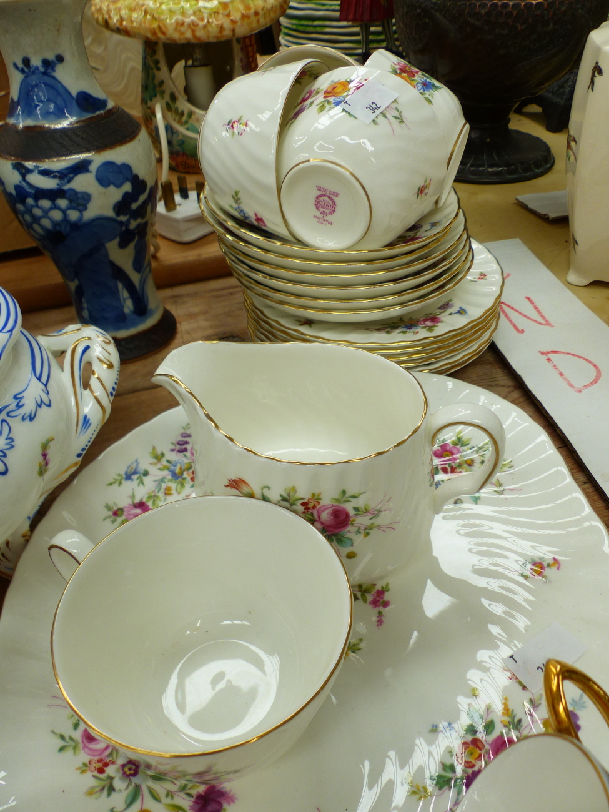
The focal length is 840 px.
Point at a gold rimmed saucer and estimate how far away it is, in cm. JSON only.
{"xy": [376, 344], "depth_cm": 50.7}
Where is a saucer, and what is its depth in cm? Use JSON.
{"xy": [406, 327], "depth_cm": 52.6}
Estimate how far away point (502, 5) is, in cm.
64.0
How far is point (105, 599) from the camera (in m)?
0.381
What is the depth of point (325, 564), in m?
0.371
